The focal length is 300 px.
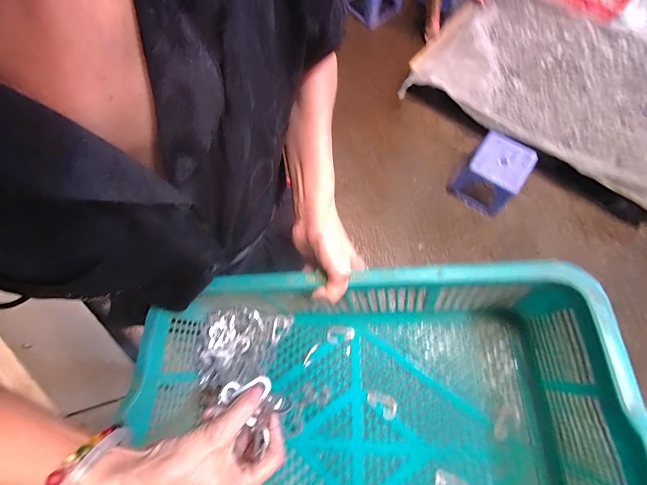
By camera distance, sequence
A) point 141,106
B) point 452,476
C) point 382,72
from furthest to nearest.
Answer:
point 382,72 → point 452,476 → point 141,106

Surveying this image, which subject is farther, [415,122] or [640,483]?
[415,122]

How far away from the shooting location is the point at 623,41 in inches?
58.15

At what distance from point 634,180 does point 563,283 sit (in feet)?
5.169

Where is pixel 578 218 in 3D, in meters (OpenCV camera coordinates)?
(1.185, -0.110, 1.377)

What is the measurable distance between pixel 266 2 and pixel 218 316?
36.6cm

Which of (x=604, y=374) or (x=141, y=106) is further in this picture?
(x=604, y=374)

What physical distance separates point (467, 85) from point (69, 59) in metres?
1.614

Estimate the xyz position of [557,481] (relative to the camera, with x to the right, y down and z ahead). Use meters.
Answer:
(0.245, 0.250, 0.311)

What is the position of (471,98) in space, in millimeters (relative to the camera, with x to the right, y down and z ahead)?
(699, -679, 1402)

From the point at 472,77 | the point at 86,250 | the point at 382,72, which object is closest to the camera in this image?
the point at 86,250

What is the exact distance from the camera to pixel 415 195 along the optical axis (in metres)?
1.473

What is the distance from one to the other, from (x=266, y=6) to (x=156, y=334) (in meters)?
0.348

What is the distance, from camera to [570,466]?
0.299 meters

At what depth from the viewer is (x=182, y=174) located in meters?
0.195

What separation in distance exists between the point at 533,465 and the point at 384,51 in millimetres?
1786

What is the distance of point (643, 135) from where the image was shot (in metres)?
1.348

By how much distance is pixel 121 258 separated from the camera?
0.236 m

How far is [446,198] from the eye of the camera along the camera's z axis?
1.439 m

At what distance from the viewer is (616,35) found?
149.7cm

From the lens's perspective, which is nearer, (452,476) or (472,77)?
(452,476)

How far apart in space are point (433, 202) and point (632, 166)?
0.863 meters

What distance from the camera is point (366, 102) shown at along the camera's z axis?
158.4 centimetres
